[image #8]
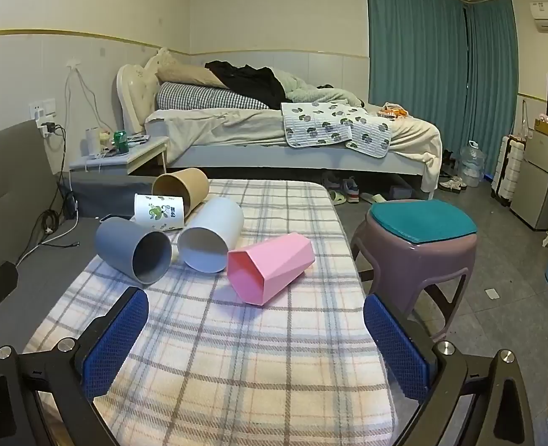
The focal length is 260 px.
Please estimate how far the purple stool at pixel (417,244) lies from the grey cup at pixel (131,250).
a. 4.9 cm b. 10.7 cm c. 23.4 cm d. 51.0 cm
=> d
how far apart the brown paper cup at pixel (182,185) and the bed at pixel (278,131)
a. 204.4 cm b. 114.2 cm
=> b
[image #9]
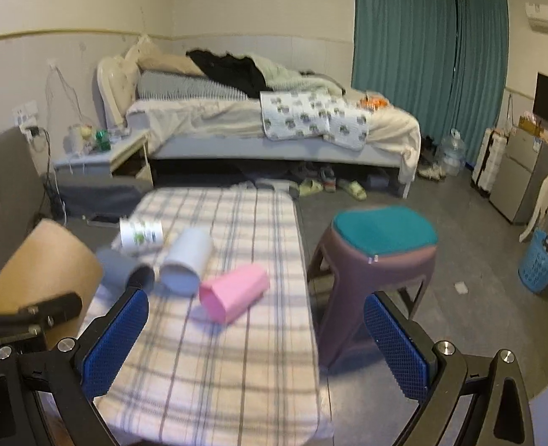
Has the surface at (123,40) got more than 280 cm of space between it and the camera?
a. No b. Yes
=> a
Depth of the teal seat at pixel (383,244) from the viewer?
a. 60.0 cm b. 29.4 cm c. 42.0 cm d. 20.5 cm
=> a
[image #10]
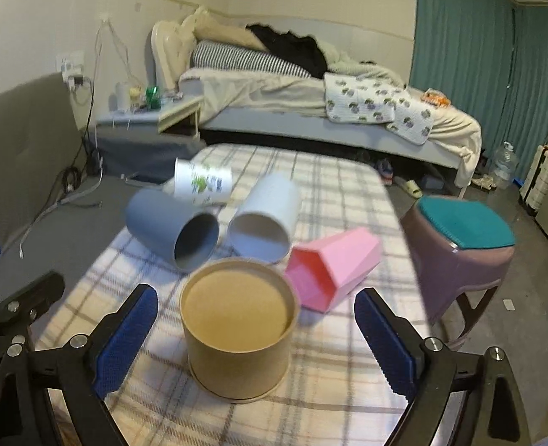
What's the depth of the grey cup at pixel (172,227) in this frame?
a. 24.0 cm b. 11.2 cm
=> a
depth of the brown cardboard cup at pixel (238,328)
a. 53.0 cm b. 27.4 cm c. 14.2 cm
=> c
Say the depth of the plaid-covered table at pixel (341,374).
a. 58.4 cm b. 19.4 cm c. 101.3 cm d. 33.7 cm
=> b
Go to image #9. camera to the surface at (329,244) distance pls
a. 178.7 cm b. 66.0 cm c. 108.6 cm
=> b
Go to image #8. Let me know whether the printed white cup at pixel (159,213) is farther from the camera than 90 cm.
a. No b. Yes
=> a
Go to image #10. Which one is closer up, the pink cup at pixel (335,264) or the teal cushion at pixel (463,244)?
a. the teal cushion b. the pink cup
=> b
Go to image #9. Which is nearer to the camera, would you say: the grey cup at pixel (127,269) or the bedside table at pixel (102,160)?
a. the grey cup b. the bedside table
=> a
